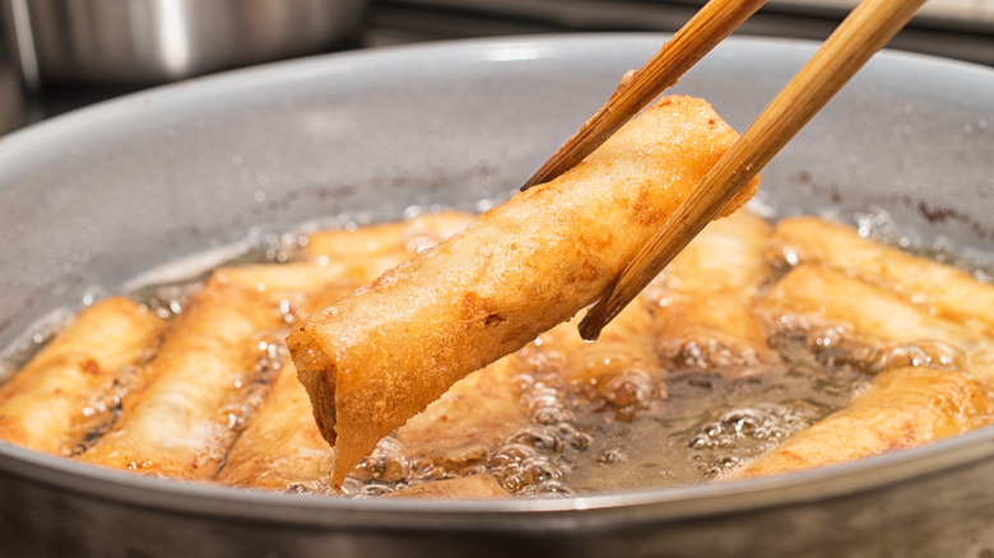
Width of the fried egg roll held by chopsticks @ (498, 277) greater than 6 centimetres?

no

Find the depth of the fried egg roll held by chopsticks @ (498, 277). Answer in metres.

about 0.300 metres

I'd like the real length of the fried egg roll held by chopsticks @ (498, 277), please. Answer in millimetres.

about 98 millimetres

